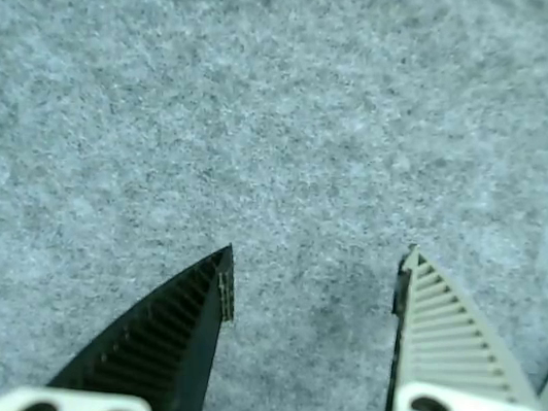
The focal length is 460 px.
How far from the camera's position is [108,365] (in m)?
0.09

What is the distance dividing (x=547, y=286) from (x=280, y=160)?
3.69 inches

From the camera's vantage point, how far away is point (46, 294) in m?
0.14

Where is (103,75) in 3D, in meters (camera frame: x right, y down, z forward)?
(-0.046, -0.035, 0.123)

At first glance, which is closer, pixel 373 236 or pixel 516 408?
pixel 516 408

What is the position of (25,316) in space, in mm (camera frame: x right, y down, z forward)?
(-79, 35, 145)

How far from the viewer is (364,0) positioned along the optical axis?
4.77 inches

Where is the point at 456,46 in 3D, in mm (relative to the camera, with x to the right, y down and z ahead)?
(49, -42, 126)

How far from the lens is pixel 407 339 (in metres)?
0.09

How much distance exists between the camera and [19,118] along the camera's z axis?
4.93 inches

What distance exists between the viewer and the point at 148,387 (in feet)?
0.27

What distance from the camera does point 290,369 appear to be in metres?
0.16

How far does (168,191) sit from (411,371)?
8.2 centimetres

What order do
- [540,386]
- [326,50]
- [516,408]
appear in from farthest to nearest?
[540,386], [326,50], [516,408]

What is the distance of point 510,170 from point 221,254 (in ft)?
0.28

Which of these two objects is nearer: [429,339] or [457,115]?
[429,339]

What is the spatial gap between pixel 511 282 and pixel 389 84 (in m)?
0.07

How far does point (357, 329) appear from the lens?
6.02 inches

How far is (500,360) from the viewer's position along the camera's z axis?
0.284ft

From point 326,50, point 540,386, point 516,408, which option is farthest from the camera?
point 540,386

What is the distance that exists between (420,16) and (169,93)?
0.228ft

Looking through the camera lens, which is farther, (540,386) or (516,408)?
(540,386)
